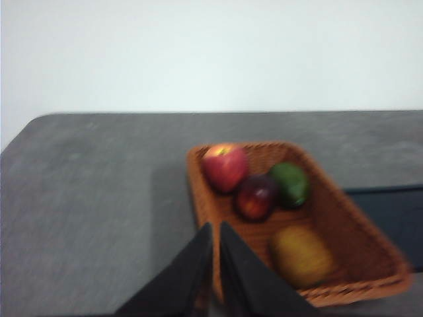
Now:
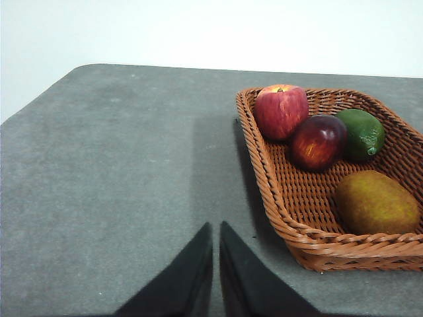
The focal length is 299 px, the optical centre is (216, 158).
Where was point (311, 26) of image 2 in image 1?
[252, 74]
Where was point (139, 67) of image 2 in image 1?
[96, 115]
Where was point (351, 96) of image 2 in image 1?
[284, 148]
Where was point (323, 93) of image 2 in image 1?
[261, 147]
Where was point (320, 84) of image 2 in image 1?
[264, 122]
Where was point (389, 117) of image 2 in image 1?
[312, 170]
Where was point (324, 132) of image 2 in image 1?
[260, 191]
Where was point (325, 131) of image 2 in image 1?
[261, 190]
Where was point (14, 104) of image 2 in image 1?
out of view
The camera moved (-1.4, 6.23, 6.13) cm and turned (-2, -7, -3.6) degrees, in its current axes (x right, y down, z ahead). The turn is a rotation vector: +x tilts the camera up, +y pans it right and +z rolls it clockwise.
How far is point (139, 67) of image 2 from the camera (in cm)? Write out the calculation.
In image 1: (96, 115)
Lens distortion: small
With the camera's turn undone = (96, 115) rotated by (2, 7, 3.6) degrees = (139, 100)
Parallax in y = 100 - 67 = 33 px
Pixels from centre = 100 - 158 = -58 px
Depth = (focal length · move down - pixels from centre · move ahead) / parallax = (299 · 6.23 - (-58) · 6.13) / 33 = (1862.77 - (-355.54)) / 33 = 2218.31 / 33 = 67.2 cm
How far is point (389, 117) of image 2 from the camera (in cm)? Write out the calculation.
In image 1: (312, 170)
Lens distortion: small
With the camera's turn undone = (312, 170) rotated by (2, 7, 3.6) degrees = (353, 167)
Parallax in y = 167 - 117 = 50 px
Pixels from centre = 167 - 158 = 9 px
Depth = (focal length · move down - pixels from centre · move ahead) / parallax = (299 · 6.23 - 9 · 6.13) / 50 = (1862.77 - 55.17) / 50 = 1807.6 / 50 = 36.2 cm
